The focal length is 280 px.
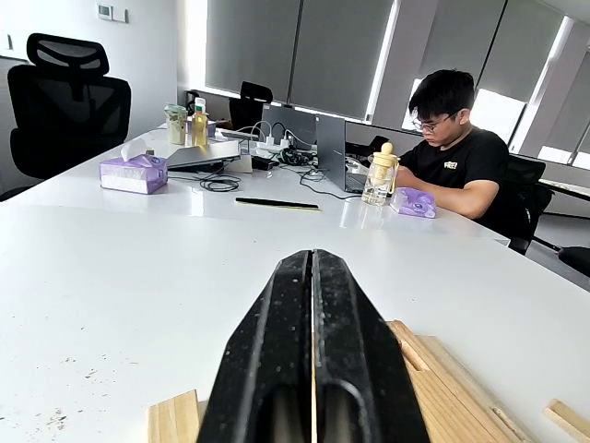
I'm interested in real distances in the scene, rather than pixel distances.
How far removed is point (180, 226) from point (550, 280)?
0.738 meters

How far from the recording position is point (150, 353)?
0.262 meters

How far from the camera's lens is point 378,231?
661 mm

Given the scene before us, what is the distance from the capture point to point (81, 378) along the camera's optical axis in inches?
9.00

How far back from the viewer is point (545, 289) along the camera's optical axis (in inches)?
20.81

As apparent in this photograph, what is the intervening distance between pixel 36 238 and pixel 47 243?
0.024m

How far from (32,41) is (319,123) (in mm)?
1351

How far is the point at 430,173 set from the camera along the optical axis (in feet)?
3.827

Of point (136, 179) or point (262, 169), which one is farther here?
point (262, 169)

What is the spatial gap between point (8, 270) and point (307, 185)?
0.747 metres

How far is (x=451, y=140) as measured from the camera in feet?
3.558

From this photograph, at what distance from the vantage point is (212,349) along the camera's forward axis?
0.912ft

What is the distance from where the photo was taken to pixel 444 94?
981mm

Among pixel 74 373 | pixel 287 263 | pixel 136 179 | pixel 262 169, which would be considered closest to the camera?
pixel 287 263

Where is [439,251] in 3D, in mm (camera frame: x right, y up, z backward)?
(296, -26, -614)

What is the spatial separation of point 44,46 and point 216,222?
1483mm

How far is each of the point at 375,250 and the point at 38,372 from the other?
0.501 metres

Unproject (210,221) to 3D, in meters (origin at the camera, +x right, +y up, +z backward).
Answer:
(-0.183, 0.035, -0.546)

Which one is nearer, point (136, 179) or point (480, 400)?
point (480, 400)

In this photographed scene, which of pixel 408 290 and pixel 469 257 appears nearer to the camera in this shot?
pixel 408 290

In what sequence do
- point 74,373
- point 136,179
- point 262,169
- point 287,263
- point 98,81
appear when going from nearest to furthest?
1. point 287,263
2. point 74,373
3. point 136,179
4. point 262,169
5. point 98,81

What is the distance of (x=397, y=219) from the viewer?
0.775 meters

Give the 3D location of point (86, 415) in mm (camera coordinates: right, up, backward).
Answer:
(-161, -130, -205)
